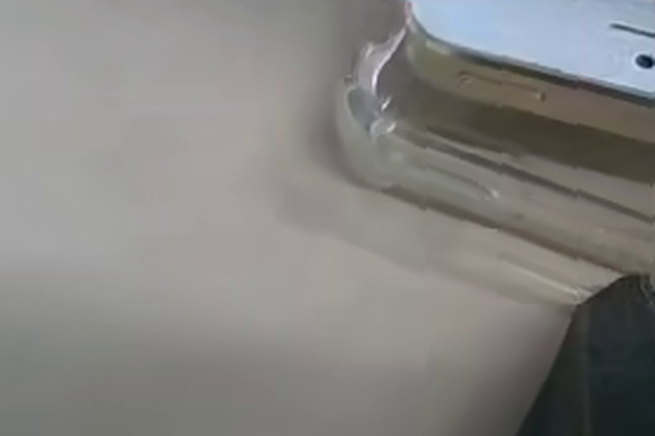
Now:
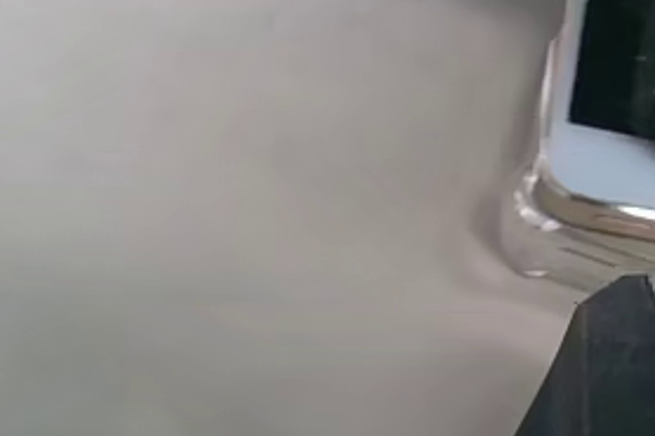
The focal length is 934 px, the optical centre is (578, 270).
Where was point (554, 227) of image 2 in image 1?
moved
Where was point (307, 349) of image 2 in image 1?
out of view
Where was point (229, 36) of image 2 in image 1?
out of view
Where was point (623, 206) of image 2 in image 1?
moved
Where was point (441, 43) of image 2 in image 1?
out of view
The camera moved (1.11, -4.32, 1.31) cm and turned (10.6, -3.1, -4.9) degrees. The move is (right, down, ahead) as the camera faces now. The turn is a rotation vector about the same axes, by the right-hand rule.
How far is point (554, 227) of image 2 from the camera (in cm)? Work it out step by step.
Same point in image 1: it moved, so can't triangulate
Depth by eye ≈ 14.8 cm
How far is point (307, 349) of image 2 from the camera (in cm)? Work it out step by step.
Same point in image 1: out of view, so can't triangulate
Depth by eye ≈ 12.9 cm
